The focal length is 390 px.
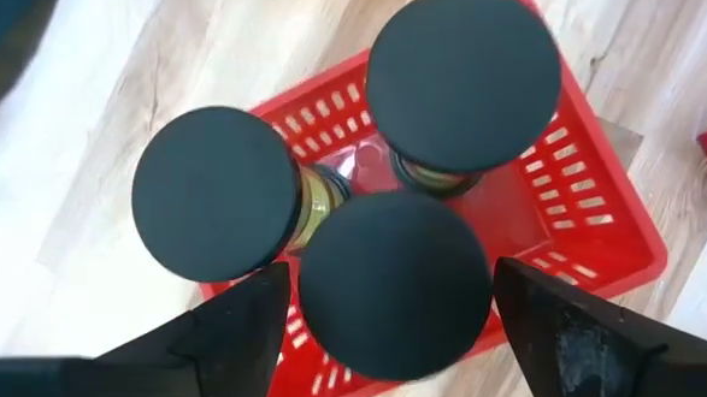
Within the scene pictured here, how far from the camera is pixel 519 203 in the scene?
184mm

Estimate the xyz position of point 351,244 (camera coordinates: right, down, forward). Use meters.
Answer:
(-0.001, 0.011, 0.094)

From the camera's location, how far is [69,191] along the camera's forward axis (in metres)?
0.227

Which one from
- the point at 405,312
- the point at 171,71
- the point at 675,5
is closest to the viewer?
the point at 405,312

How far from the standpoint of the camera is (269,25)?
21.1 centimetres

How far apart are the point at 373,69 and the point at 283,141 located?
0.029m

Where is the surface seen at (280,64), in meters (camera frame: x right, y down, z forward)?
(-0.039, -0.071, 0.209)

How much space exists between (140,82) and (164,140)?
14.6 cm

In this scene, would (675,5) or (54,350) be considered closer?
(675,5)

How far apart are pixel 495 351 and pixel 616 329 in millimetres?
133

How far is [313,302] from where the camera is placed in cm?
9.4

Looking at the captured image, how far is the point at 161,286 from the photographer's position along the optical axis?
214 millimetres

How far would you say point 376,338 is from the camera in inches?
3.54

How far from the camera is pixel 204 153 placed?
10.3 cm

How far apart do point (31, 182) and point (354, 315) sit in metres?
0.238

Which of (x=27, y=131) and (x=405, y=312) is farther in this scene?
(x=27, y=131)

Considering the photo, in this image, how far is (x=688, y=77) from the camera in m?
0.176
